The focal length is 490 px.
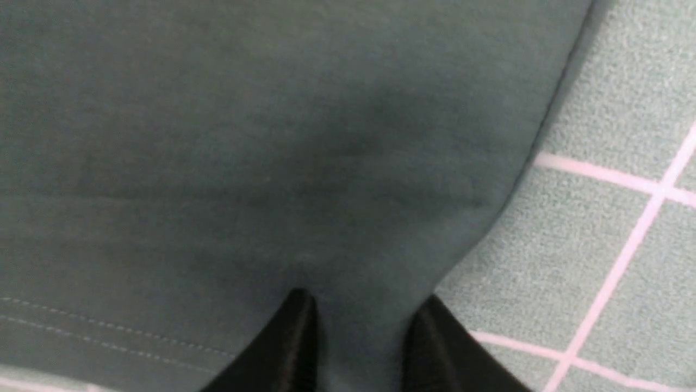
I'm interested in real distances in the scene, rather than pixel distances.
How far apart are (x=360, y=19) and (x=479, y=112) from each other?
29 mm

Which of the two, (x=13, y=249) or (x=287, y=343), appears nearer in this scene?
(x=287, y=343)

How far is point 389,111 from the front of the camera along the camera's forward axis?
0.324ft

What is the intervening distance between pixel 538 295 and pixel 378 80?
62 mm

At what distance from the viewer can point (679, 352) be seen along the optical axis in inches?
4.74

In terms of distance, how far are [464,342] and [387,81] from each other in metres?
0.051

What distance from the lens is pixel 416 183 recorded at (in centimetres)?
10.3

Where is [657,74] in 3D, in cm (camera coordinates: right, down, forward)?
(5.9, -2.5, 9.6)

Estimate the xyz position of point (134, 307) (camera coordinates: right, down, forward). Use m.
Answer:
(-0.052, 0.025, 0.118)

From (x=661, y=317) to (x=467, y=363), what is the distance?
64 millimetres

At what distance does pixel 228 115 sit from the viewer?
10.0 centimetres

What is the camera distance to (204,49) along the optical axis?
95mm

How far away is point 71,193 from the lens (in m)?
0.108

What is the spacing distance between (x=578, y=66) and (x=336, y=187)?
0.174 feet

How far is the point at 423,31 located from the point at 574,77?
0.031 m

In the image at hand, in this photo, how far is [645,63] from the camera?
9.5 centimetres

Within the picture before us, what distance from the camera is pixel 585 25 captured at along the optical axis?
0.303ft

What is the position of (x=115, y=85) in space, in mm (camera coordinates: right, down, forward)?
(-46, -23, 97)

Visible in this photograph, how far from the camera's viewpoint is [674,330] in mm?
118

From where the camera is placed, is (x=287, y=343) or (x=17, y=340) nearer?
(x=287, y=343)
